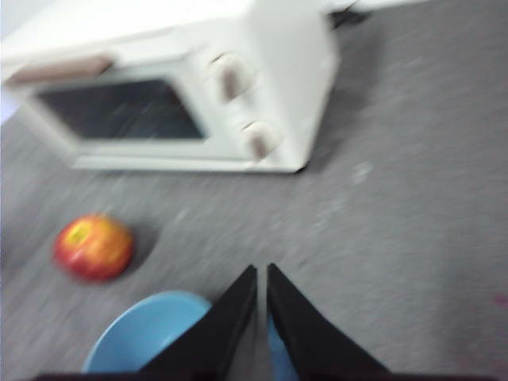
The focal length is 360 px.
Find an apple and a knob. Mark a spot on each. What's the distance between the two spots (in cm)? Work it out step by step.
Apple: pixel (94, 248), depth: about 36.6 cm
Knob: pixel (262, 140), depth: about 34.8 cm
Offset in the image plane: about 20.2 cm
Depth offset = 36.6 - 34.8 = 1.8 cm
Distance = sqrt(offset in the image plane^2 + depth offset^2) = sqrt(20.2^2 + 1.8^2) = 20.3 cm
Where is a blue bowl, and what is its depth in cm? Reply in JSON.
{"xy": [155, 321], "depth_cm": 31.4}
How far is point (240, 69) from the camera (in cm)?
29.8
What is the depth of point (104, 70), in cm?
32.8
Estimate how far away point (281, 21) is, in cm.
31.1
